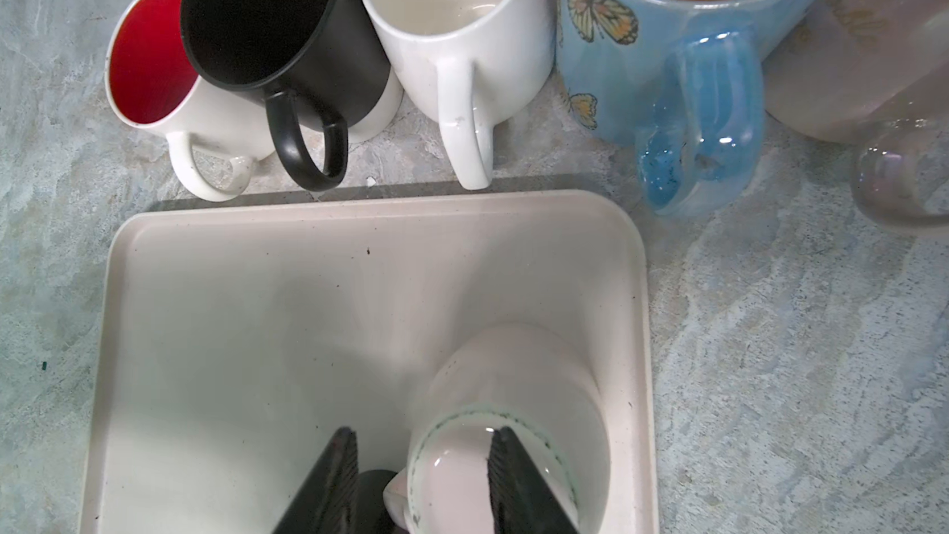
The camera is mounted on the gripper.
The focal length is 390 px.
- From the camera's spot, on which side of the blue mug at 658,60 should I tell someone to look for the white mug at 460,86, right or left?
= left
- If the image were flipped horizontally, which would be further left, the blue mug at 658,60 or the white mug at 460,86?
= the blue mug
